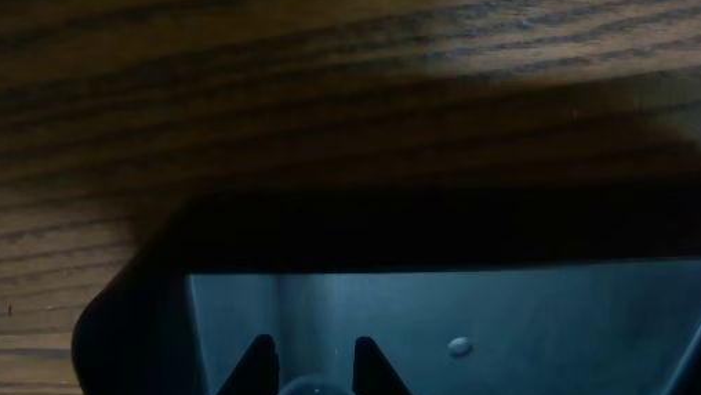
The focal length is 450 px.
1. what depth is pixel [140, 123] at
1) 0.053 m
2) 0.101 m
2) 0.101 m
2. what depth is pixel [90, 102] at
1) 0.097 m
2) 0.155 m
1) 0.097 m
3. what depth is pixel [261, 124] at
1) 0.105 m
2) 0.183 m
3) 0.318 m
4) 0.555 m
1) 0.105 m
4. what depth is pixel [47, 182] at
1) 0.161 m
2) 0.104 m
2) 0.104 m
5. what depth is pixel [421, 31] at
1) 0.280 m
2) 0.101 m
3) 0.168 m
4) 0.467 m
2) 0.101 m
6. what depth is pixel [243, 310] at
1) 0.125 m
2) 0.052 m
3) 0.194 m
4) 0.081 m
1) 0.125 m
